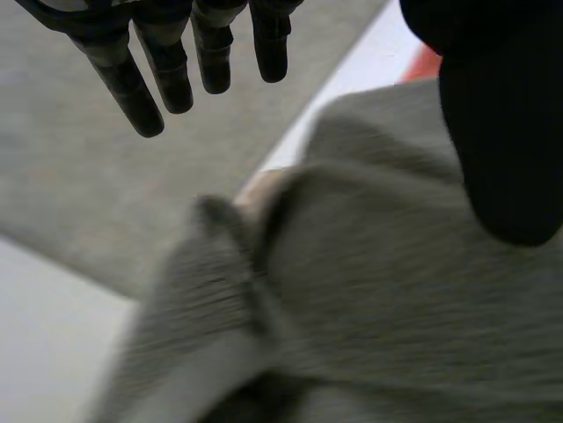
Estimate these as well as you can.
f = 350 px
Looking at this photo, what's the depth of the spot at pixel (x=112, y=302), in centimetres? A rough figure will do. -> 50 cm
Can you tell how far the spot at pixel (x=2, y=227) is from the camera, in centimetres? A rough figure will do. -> 45 cm
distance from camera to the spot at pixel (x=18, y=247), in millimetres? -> 451 mm
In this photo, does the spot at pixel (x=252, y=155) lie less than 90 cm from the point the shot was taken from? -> Yes
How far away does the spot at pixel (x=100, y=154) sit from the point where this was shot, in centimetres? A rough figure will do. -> 47 cm
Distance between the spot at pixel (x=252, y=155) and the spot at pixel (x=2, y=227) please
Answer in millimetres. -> 351 mm
